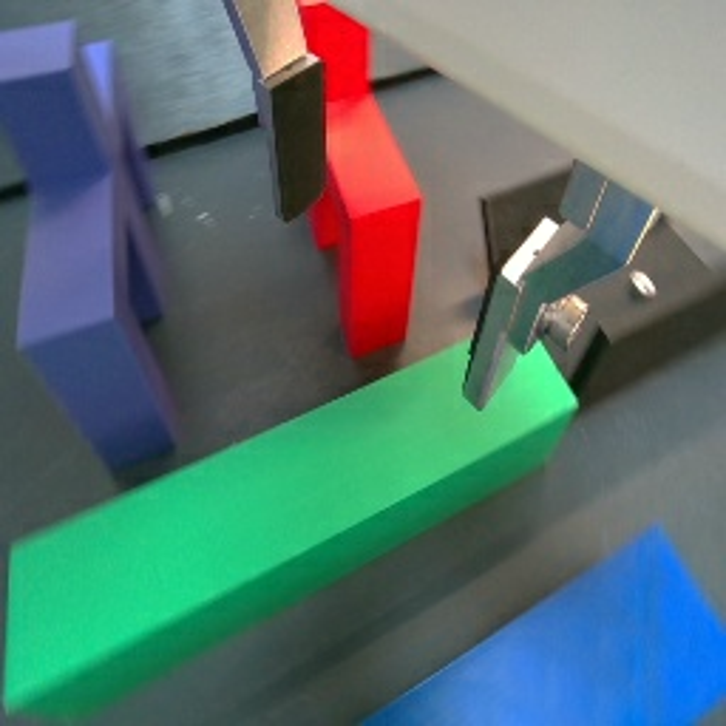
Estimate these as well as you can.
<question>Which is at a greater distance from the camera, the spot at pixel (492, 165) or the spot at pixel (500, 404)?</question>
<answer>the spot at pixel (492, 165)</answer>
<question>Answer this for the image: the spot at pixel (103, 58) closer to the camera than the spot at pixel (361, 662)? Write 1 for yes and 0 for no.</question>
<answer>0</answer>
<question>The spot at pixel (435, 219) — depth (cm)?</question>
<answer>27.1 centimetres</answer>
